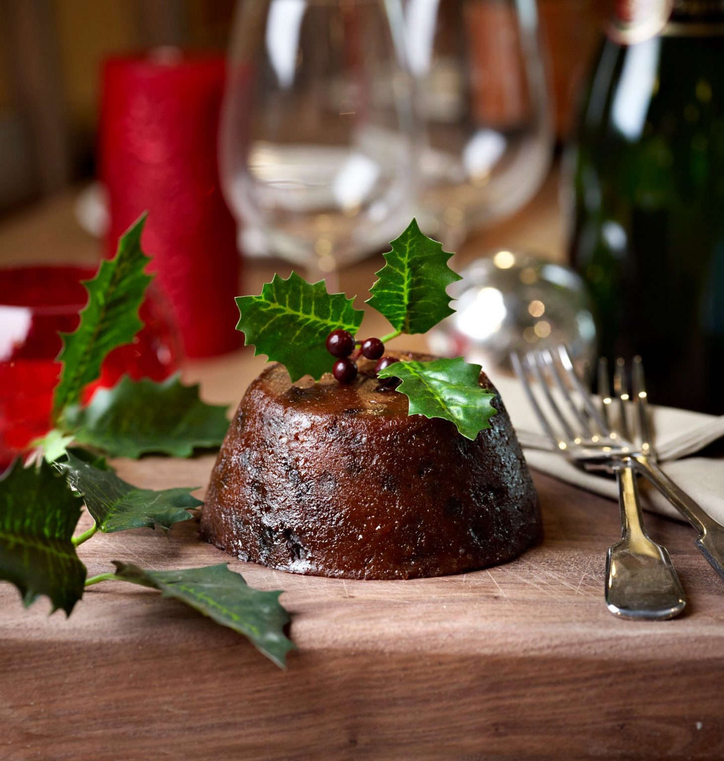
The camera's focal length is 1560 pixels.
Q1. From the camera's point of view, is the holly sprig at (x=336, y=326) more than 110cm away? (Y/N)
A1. N.

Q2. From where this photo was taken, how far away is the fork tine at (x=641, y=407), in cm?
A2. 50.3cm.

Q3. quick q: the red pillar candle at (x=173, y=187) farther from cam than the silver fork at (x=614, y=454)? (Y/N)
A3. Y.

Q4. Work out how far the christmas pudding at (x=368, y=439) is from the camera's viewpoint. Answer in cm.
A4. 41.3cm.

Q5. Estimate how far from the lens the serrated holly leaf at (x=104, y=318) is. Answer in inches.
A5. 18.9in.

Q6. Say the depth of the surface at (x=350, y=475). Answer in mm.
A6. 414mm.

